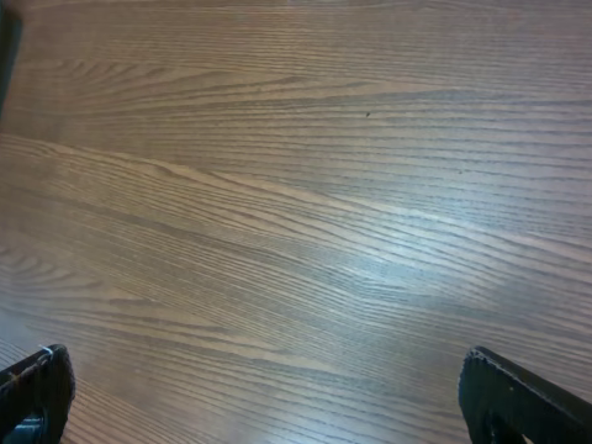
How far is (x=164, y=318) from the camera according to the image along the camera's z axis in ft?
1.474

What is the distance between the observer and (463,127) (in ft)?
1.248

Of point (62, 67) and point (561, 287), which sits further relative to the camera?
point (62, 67)

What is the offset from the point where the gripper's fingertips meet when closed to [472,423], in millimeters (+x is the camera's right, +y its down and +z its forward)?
(48, 11, -1)

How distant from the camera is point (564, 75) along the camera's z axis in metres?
0.361

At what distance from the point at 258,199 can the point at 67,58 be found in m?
0.381

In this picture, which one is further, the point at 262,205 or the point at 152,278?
the point at 152,278

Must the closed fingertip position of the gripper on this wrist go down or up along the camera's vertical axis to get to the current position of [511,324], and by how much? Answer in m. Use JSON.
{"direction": "down", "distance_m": 0.052}

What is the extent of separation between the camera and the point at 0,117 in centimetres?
58.2

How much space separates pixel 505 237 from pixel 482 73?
152 millimetres

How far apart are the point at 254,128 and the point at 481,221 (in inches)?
9.72

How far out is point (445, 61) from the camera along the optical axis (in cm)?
39.3

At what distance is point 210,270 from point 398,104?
0.860 ft

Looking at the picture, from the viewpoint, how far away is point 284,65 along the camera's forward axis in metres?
0.444

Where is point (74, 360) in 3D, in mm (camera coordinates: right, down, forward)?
(-278, 175, 480)

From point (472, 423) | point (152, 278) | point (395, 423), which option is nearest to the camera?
point (472, 423)

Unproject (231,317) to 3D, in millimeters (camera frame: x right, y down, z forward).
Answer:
(-70, 102, 424)

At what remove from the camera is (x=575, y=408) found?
0.068m

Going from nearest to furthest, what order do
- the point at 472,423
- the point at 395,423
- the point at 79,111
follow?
the point at 472,423 → the point at 395,423 → the point at 79,111

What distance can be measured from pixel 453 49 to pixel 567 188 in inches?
6.36

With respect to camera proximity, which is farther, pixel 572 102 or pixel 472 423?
pixel 572 102

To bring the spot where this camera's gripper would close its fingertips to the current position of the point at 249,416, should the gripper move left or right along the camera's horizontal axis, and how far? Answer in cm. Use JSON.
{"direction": "left", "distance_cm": 4.0}

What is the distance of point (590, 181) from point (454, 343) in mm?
173

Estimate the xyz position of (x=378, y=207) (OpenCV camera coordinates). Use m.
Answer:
(0.078, -0.014, 0.394)

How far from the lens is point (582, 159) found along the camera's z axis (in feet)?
1.145

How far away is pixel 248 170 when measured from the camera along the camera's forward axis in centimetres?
44.0

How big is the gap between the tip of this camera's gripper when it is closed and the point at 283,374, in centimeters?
32.7
